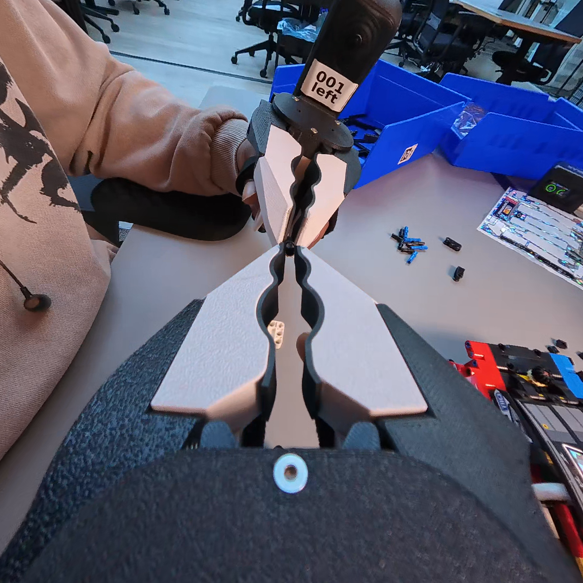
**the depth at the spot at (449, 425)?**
~63 mm

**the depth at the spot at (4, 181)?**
~190 mm

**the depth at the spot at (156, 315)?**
~257 mm

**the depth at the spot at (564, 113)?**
~594 mm

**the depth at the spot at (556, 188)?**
~484 mm

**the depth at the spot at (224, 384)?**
~70 mm

